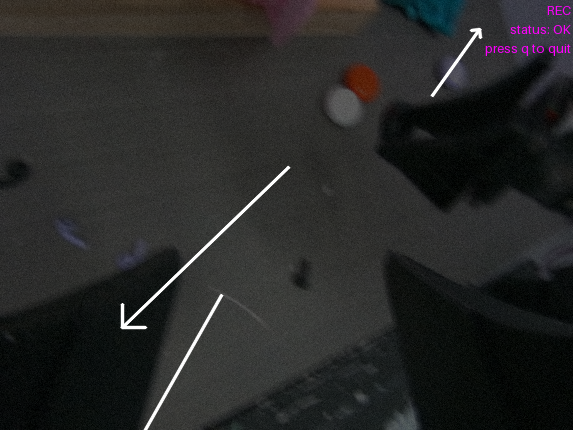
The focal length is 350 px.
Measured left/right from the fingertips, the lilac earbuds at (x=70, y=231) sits 7.5 inches to the left.
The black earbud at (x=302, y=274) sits 10.2 inches from the gripper's fingertips.
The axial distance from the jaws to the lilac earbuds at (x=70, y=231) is 4.0 inches.
